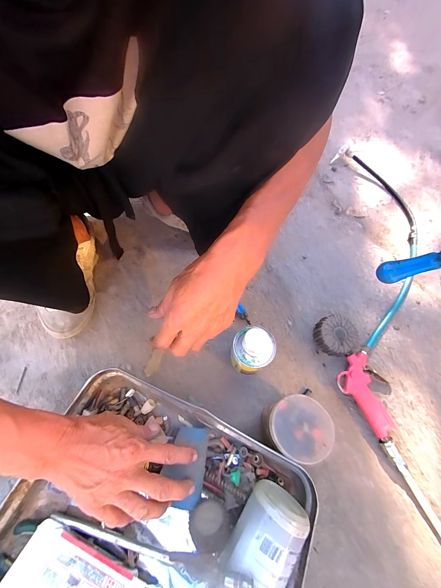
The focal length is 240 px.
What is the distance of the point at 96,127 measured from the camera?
0.226m

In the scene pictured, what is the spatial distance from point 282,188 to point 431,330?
1.389 feet

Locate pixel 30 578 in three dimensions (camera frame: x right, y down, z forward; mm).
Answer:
(-216, 323, 268)

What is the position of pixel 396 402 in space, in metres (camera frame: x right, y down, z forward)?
(0.297, 0.184, 0.420)

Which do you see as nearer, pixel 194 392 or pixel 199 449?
pixel 199 449

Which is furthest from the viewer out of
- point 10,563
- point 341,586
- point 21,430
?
point 341,586

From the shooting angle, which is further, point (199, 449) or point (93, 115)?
point (199, 449)

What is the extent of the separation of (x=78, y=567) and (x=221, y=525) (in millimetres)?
175

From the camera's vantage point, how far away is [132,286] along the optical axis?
0.502 meters

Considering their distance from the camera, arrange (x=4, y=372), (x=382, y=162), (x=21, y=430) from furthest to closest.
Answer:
(x=382, y=162) → (x=4, y=372) → (x=21, y=430)

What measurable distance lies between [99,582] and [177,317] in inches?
12.64

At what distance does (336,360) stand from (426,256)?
0.818 ft

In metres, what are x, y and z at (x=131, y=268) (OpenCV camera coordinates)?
(-0.197, -0.055, 0.524)

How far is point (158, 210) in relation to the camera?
0.526 m

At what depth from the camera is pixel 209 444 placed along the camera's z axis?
14.46 inches

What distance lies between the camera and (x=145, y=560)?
31.5cm

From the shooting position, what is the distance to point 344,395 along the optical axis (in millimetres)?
430

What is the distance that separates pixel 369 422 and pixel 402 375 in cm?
10.9

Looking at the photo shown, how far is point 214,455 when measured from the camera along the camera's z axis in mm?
359

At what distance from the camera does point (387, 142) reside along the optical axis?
692 mm

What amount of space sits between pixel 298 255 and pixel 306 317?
143 mm

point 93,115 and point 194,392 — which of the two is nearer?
point 93,115

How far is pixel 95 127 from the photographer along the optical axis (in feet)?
0.740
